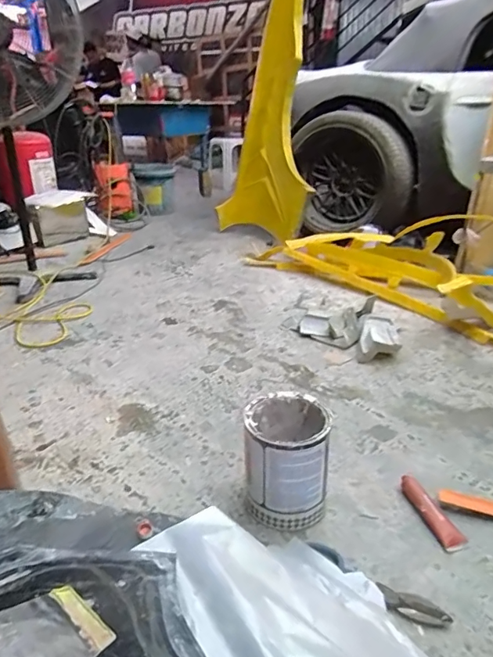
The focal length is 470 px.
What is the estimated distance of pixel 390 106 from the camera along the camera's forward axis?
7.784 ft

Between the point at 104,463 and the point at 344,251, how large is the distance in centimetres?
160.3

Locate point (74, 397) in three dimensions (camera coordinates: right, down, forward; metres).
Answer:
(-0.467, 0.188, 1.278)

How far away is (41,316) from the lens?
1737mm

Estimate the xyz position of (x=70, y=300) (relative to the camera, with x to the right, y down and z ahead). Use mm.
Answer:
(-690, -109, 1839)

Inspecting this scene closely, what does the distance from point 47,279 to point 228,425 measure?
4.079 ft

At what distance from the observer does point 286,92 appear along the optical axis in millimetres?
2427

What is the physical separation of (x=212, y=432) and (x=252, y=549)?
563 millimetres

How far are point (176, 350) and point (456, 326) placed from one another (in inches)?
40.46

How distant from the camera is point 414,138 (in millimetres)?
2290

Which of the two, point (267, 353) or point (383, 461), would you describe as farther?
point (267, 353)

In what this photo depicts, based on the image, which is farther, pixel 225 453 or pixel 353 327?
pixel 353 327

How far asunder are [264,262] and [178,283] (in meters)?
0.488

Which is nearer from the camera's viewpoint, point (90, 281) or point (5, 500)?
point (5, 500)

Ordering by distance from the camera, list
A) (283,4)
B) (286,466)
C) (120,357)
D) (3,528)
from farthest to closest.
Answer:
(283,4), (120,357), (286,466), (3,528)

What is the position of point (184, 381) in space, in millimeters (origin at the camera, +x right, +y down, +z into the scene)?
(-179, 152, 1349)

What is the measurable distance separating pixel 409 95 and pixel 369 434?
1.923m

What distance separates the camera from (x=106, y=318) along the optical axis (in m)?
1.735

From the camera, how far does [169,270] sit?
225.5 centimetres

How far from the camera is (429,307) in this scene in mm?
1833

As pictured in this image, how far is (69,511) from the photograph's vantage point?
0.575 metres

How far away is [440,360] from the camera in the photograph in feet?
5.019

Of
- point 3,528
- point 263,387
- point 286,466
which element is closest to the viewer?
point 3,528
